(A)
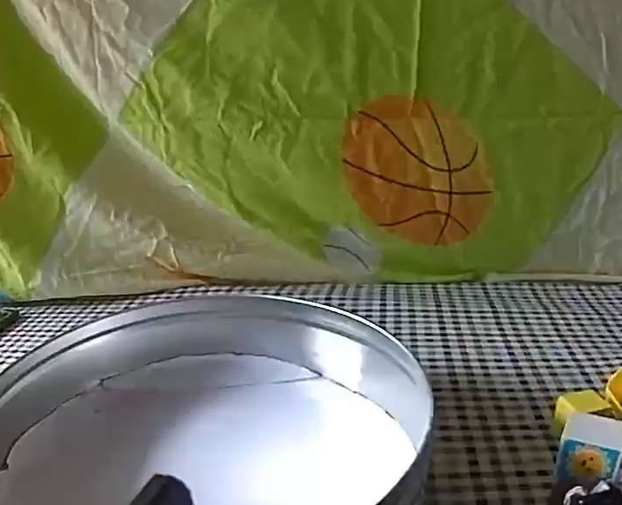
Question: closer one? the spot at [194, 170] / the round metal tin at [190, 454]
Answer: The round metal tin at [190, 454].

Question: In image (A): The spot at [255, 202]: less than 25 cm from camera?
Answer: No.

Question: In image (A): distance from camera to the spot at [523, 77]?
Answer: Approximately 49.0 cm.

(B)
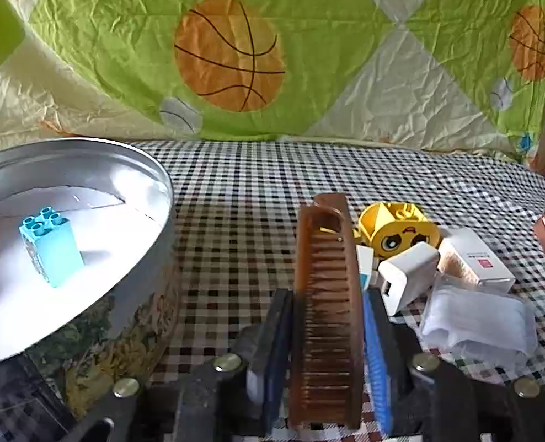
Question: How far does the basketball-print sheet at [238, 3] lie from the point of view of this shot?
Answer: Approximately 36.9 cm.

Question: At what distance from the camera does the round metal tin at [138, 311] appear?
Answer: Approximately 14.2 cm.

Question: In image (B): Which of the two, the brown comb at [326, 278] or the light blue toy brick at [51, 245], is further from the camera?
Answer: The light blue toy brick.

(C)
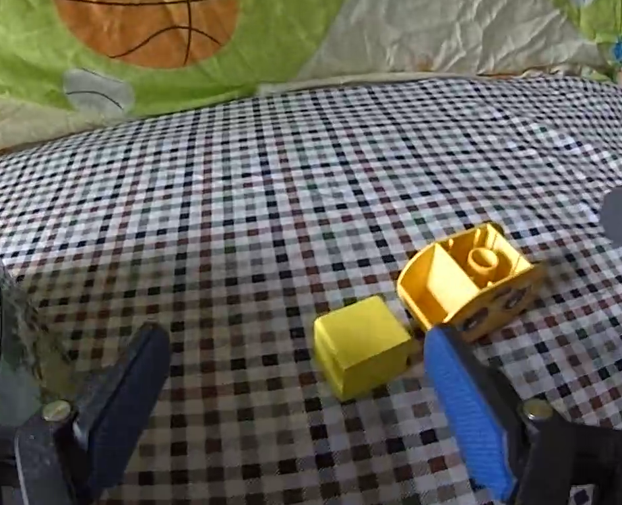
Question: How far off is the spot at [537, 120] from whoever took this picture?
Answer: Approximately 31.9 cm.

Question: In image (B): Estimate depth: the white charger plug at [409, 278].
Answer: Approximately 19.5 cm.

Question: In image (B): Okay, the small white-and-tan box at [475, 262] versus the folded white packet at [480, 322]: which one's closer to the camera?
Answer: The folded white packet.

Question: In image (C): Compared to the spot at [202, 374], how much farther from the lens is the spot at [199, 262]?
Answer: Approximately 4.9 cm.

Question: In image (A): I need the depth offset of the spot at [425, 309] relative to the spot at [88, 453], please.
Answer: Approximately 20.5 cm.

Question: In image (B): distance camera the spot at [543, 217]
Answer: Approximately 13.2 cm.

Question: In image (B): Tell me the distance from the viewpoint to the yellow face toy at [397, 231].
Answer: Approximately 24.6 cm.

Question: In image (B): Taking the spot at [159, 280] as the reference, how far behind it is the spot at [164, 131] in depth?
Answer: Approximately 31.4 cm.

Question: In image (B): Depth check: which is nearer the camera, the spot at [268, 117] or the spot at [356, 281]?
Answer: The spot at [356, 281].

